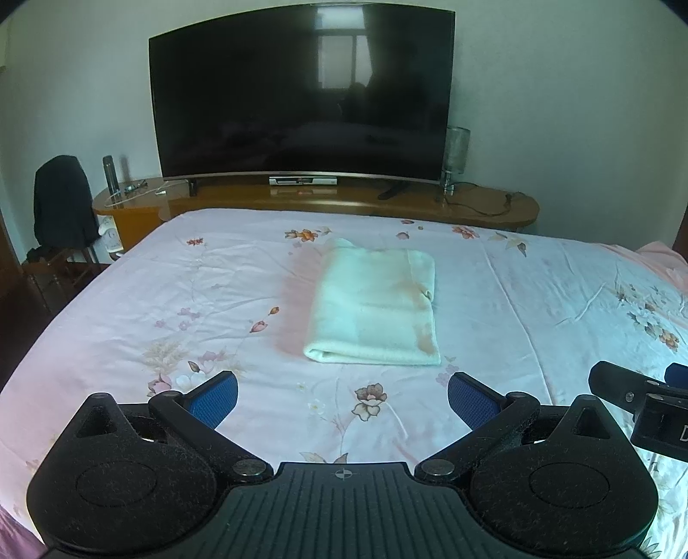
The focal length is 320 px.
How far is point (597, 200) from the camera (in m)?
1.25
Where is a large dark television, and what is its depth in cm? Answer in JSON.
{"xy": [301, 103], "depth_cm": 100.7}
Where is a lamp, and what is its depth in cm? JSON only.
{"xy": [456, 159], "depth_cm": 118.5}
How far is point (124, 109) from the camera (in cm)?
122.6
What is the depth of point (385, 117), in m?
1.01
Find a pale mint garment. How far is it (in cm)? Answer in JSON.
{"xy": [374, 308], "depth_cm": 47.0}
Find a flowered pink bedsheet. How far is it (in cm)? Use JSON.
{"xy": [172, 301], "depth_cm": 49.2}
